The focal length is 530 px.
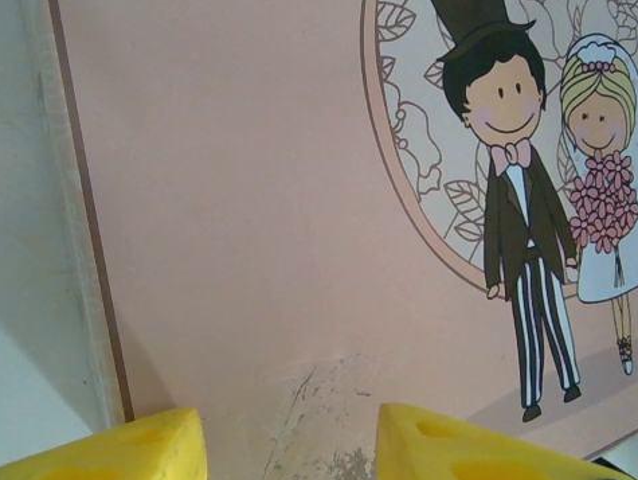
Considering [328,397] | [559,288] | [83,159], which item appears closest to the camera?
[83,159]

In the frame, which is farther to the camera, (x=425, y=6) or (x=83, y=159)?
(x=425, y=6)

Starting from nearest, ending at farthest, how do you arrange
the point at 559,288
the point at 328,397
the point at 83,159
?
the point at 83,159
the point at 328,397
the point at 559,288

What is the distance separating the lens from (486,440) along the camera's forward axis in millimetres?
77

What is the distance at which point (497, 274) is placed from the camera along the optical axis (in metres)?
0.126

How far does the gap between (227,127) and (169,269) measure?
27 mm

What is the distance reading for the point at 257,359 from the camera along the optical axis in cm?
9.7

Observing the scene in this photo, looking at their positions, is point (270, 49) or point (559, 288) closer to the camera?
point (270, 49)

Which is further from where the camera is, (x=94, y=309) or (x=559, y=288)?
(x=559, y=288)

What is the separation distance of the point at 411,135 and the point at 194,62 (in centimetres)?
4.8

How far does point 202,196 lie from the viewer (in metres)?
0.092

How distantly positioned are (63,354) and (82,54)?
11.0 centimetres

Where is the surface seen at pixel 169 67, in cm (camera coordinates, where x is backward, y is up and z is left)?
(-8.9, 3.0, 2.6)

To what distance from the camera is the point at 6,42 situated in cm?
15.1

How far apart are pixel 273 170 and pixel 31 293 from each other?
0.102 meters

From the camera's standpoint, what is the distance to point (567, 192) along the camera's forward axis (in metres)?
0.136

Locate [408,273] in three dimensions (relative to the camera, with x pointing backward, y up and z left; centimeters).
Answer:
(-11.4, -0.7, -1.9)

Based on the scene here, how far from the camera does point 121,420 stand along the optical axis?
3.42 inches

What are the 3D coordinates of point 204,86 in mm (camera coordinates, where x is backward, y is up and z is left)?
(-92, 27, 20)

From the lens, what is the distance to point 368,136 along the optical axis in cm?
10.9

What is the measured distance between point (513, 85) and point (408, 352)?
2.63 inches

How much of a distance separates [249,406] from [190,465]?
0.049 ft

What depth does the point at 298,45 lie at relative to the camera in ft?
0.329
